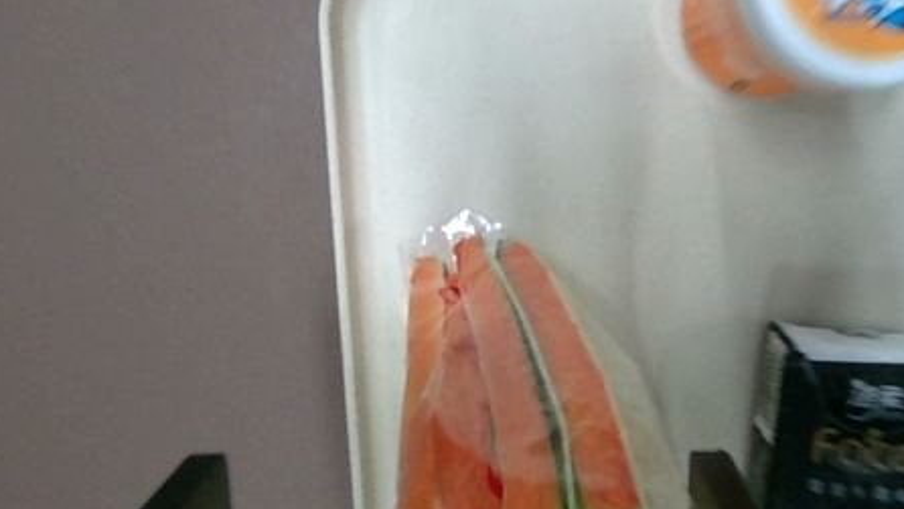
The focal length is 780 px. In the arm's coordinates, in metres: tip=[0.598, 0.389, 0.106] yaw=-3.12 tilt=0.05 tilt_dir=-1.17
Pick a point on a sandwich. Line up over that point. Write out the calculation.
Sandwich: at (517, 465)
Where the gripper would land: (475, 415)
Error right in the picture ≈ 0.010 m
Error up in the picture ≈ -0.007 m
Picture right, in the arm's axes = (cos(yaw), sin(yaw)) = (cos(-3.12), sin(-3.12)) = (-1.000, -0.022)
Picture up, in the arm's axes = (-sin(yaw), cos(yaw)) = (0.022, -1.000)
Move = error right * picture right + error up * picture up = 0.010 * (-1.000, -0.022) + (-0.007) * (0.022, -1.000) = (-0.010, 0.007) m
Target = tip + move = (0.598, 0.389) + (-0.010, 0.007) = (0.588, 0.396) m
Length of the move = sqrt((-0.010)^2 + 0.007^2) = 0.012 m
Lined up to begin with (within 0.02 m)? 0.012 < 0.02, so yes
